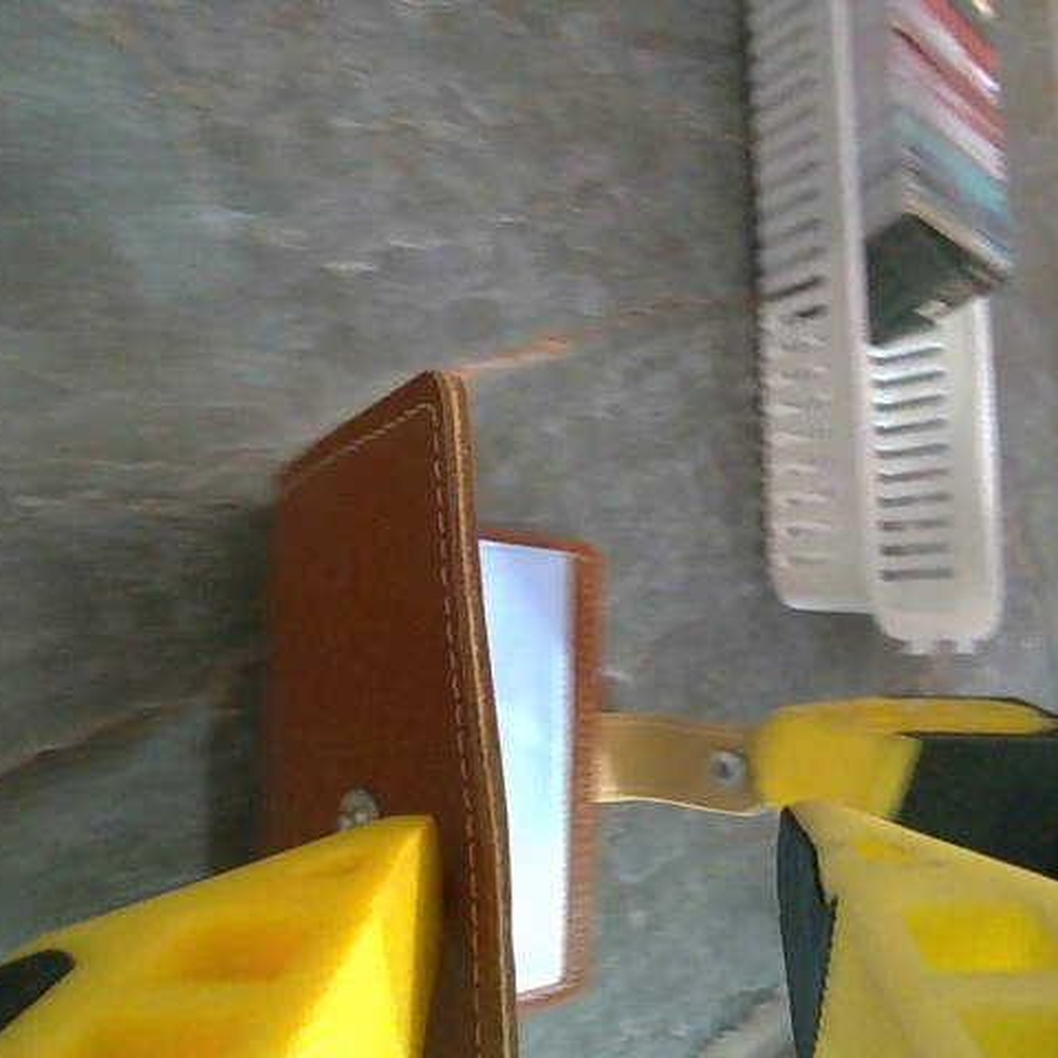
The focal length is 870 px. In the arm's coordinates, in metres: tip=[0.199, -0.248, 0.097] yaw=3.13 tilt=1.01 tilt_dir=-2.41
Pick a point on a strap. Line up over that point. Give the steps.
Strap: at (673, 759)
Going straight down, the gripper lands at: (242, 784)
Gap right in the image ~ 0.096 m
Gap up in the image ~ -0.002 m
Image right, in the arm's axes = (cos(yaw), sin(yaw)) = (cos(3.13), sin(3.13)) = (-1.000, 0.012)
Image up, in the arm's axes = (-sin(yaw), cos(yaw)) = (-0.012, -1.000)
Move = gap right * image right + gap up * image up = 0.096 * (-1.000, 0.012) + (-0.002) * (-0.012, -1.000) = (-0.096, 0.003) m
New position = tip + move = (0.199, -0.248) + (-0.096, 0.003) = (0.103, -0.245) m
Distance to move = sqrt((-0.096)**2 + 0.003**2) = 0.096 m
Already lined up (within 0.02 m)? 0.096 >= 0.02, so no
